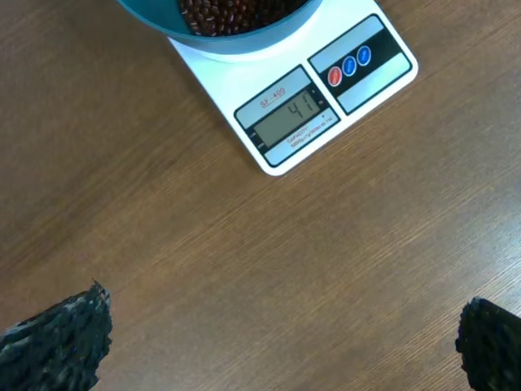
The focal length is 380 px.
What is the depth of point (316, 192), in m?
0.315
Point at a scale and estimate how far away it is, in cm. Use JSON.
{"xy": [292, 92], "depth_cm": 30.2}
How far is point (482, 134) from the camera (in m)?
0.315
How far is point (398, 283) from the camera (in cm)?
30.7
